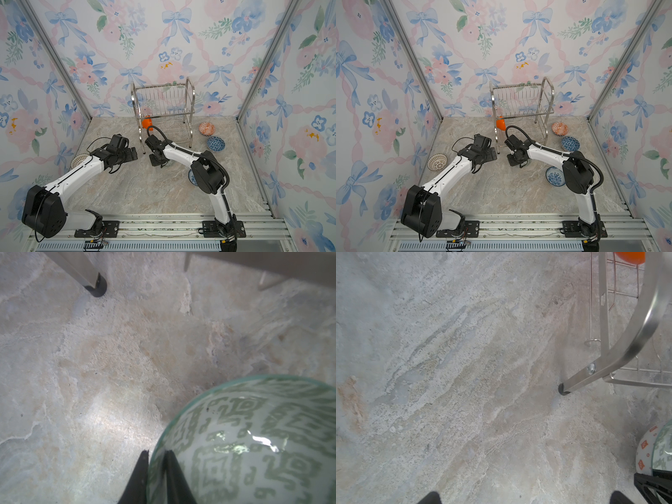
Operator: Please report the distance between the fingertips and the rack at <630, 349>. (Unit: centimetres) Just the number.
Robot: 11.2
